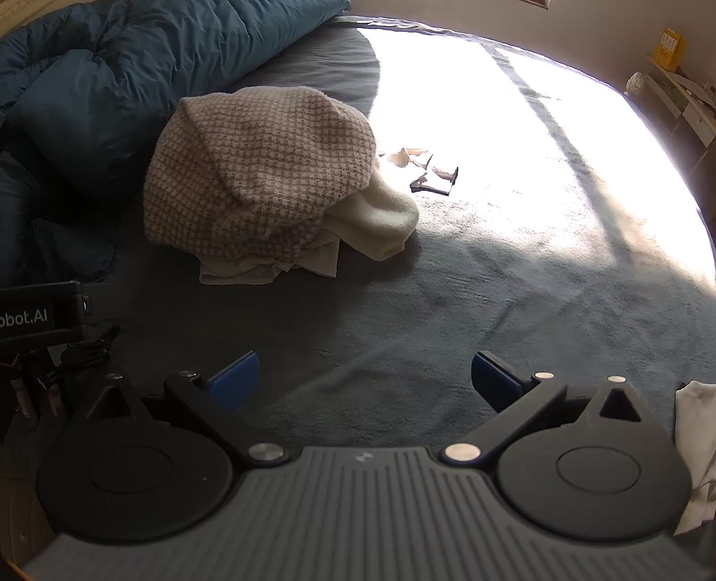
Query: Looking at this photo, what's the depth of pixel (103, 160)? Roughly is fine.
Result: Roughly 17 in.
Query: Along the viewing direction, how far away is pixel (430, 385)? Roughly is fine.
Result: Roughly 16 in.
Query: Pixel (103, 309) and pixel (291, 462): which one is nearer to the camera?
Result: Pixel (291, 462).
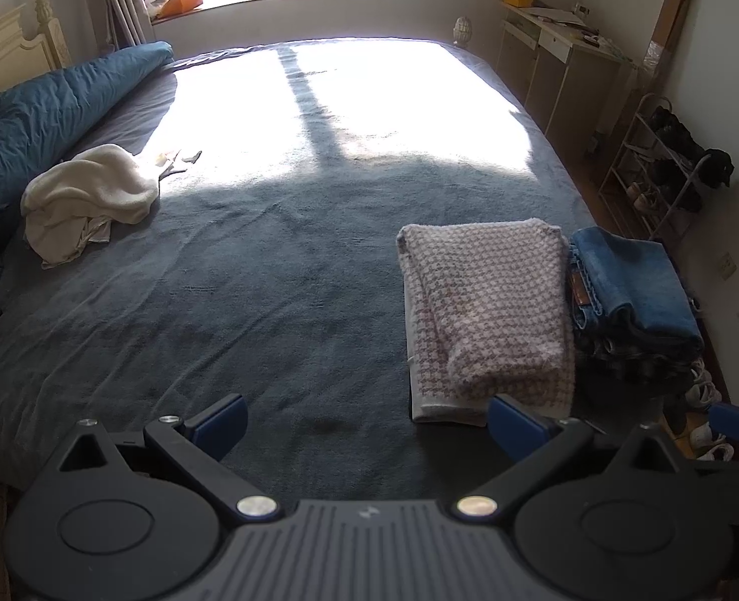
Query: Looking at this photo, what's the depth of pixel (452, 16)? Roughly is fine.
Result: Roughly 66 in.
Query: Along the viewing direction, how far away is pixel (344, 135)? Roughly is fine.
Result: Roughly 35 in.
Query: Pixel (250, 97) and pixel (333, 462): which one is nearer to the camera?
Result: Pixel (333, 462).
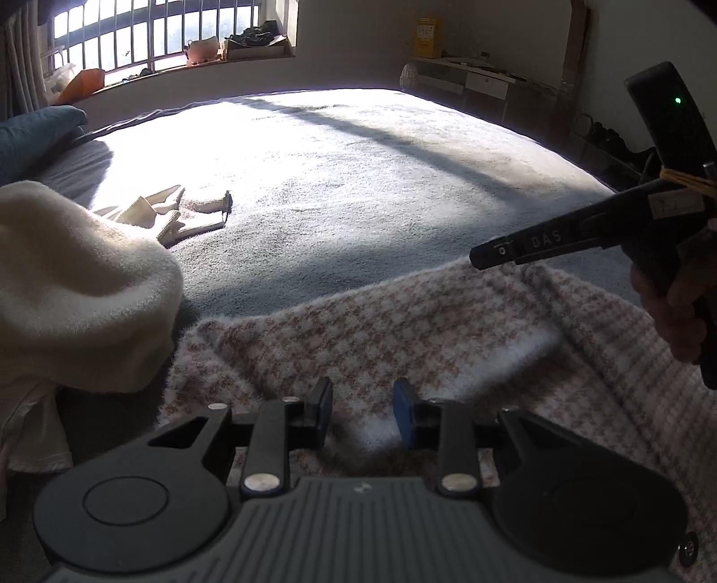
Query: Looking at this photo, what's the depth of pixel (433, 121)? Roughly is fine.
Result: Roughly 28 in.
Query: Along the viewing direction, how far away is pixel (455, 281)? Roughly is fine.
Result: Roughly 10 in.
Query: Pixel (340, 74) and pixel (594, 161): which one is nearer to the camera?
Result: Pixel (594, 161).
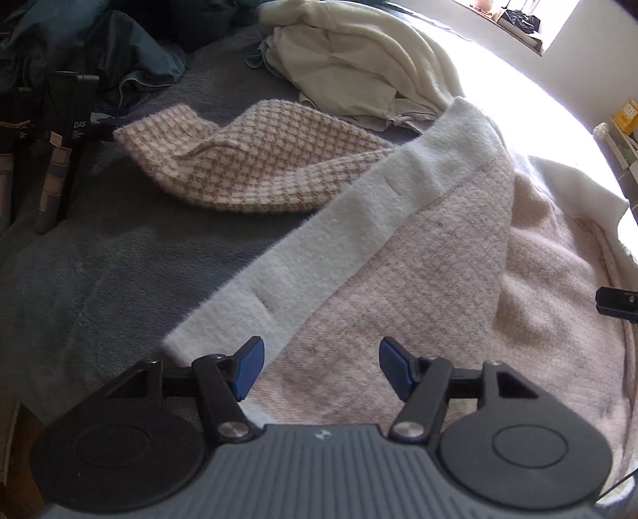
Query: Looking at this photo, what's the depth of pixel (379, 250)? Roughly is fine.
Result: Roughly 11 in.
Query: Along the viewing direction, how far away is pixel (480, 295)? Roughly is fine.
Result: Roughly 11 in.
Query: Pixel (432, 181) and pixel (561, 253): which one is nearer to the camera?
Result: Pixel (432, 181).
